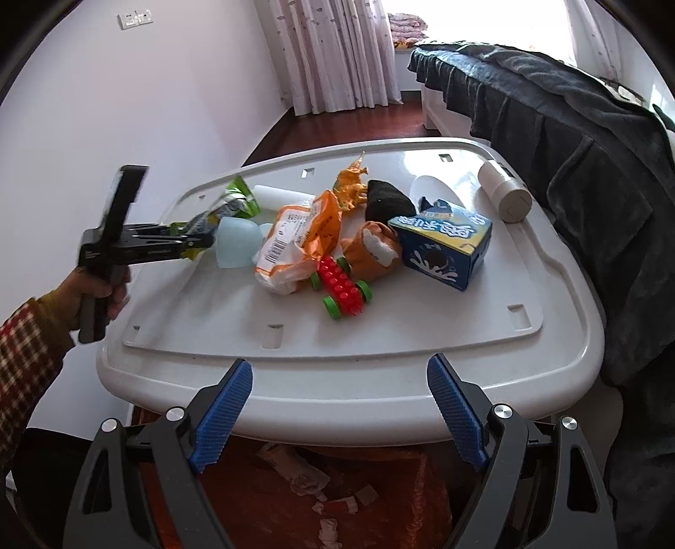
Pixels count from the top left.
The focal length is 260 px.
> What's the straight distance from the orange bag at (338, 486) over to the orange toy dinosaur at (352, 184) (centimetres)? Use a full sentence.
Going straight from the orange bag at (338, 486) to the orange toy dinosaur at (352, 184) covers 50.2 centimeters.
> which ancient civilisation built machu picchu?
machu picchu was built by the inca.
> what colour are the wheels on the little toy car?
bright green
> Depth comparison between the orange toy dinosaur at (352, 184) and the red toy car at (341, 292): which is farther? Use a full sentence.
In terms of distance to the camera, between the orange toy dinosaur at (352, 184) and the red toy car at (341, 292) the larger belongs to the orange toy dinosaur.
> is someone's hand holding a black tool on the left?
yes, a hand on the left is holding a black tool.
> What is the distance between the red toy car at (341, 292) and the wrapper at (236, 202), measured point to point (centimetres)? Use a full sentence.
A straight line from the red toy car at (341, 292) to the wrapper at (236, 202) would be 19.0 centimeters long.
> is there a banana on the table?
no, there's no banana on the table.
